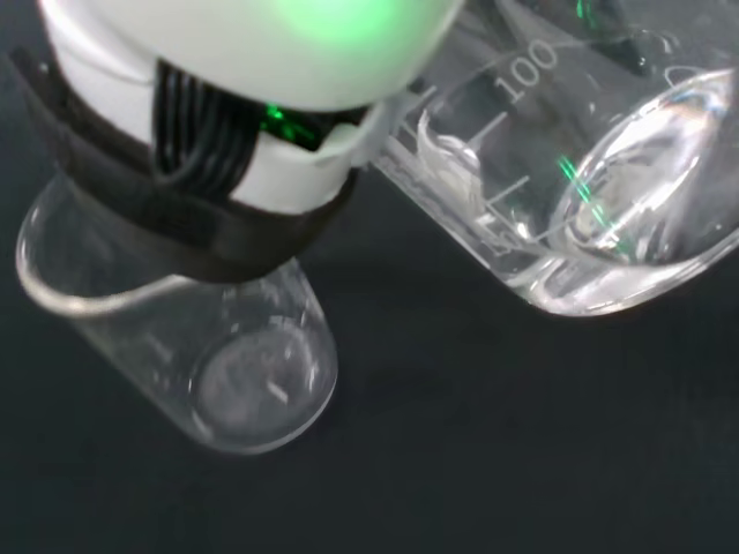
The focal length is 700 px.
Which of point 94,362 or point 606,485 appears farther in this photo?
point 94,362

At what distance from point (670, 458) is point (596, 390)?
3.1 centimetres

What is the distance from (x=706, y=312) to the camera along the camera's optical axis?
24.9 centimetres

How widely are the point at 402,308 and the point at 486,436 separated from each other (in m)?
0.06

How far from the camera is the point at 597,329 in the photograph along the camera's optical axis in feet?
0.83

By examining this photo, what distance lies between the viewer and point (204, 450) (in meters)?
0.26

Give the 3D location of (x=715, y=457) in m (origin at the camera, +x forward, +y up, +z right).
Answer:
(0.218, -0.055, 0.105)

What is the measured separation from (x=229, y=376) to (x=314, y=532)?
7.1 cm

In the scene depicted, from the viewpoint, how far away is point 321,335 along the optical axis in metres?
0.28

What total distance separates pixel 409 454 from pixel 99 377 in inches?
5.23

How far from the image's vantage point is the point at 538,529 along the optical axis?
216 millimetres

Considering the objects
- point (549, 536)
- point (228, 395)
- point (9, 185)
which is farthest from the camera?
point (9, 185)

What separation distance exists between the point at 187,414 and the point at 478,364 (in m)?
0.11

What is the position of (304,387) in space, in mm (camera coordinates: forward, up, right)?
(264, -41, -26)

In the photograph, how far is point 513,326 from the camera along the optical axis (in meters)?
0.26

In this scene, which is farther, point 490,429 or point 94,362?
point 94,362

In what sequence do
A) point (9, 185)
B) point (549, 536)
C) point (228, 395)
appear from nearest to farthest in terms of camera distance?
1. point (549, 536)
2. point (228, 395)
3. point (9, 185)

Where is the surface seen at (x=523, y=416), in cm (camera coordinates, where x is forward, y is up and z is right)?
(23.9, -4.7, 5.1)

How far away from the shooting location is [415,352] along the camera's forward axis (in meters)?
0.26

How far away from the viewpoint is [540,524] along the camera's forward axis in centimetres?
21.6

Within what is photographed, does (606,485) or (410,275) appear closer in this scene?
(606,485)

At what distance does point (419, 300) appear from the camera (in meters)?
0.28

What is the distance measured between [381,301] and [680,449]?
0.12 metres
